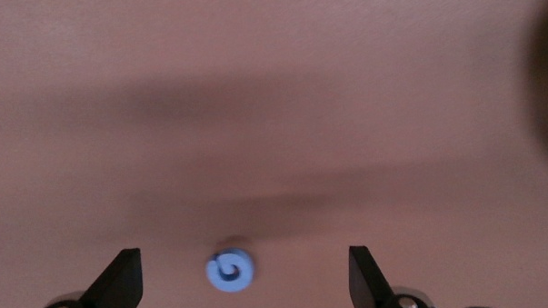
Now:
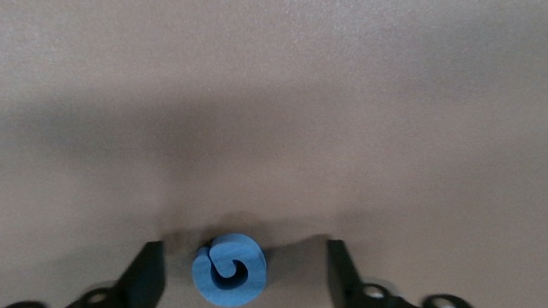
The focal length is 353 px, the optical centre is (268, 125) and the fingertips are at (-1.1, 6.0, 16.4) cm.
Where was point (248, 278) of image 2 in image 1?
[241, 276]
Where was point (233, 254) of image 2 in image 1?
[232, 261]
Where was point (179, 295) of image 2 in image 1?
[197, 281]
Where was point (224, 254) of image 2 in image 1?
[225, 260]
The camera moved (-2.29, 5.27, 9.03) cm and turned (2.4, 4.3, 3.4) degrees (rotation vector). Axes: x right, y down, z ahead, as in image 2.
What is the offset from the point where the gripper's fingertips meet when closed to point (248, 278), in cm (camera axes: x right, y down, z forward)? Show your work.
In image 1: (241, 276)
Lens distortion: small
Corrected for the turn = (241, 276) rotated by (-2.4, -4.3, -3.4) degrees = (223, 297)
Parallax in x = 223 - 248 = -25 px
Pixels from centre = 223 - 268 = -45 px
Depth = (focal length · move right - pixels from centre · move ahead) / parallax = (353 · (-2.29) - (-45) · 9.03) / (-25) = (-808.37 - (-406.35)) / (-25) = -402.02 / (-25) = 16.1 cm
Right of the camera = (x - centre x) · depth / focal length = (248 - 268) · 16.1 / 353 = -0.9 cm
Down from the camera = (y - centre y) · depth / focal length = (278 - 125) · 16.1 / 353 = 7.0 cm
From the fingertips = (right, down, depth) - fingertips = (-0.9, 7.0, 16.1) - (-1.1, 6.0, 16.4) = (0.2, 1.0, -0.3) cm
If I closed now, would that point be between the fingertips? maybe
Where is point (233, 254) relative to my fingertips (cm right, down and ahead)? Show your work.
In image 1: (232, 261)
Lens distortion: small
Corrected for the turn = (232, 261) rotated by (-2.4, -4.3, -3.4) degrees = (213, 282)
Parallax in y = 282 - 254 = 28 px
Pixels from centre = 282 - 125 = 157 px
Depth = (focal length · move down - pixels from centre · move ahead) / parallax = (353 · 5.27 - 157 · 9.03) / 28 = (1860.31 - 1417.71) / 28 = 442.6 / 28 = 15.8 cm
Right of the camera = (x - centre x) · depth / focal length = (233 - 268) · 15.8 / 353 = -1.6 cm
Down from the camera = (y - centre y) · depth / focal length = (254 - 125) · 15.8 / 353 = 5.8 cm
From the fingertips = (right, down, depth) - fingertips = (-1.6, 5.8, 15.8) - (-1.1, 6.0, 16.4) = (-0.5, -0.2, -0.6) cm
If I closed now, would that point be between the fingertips? yes
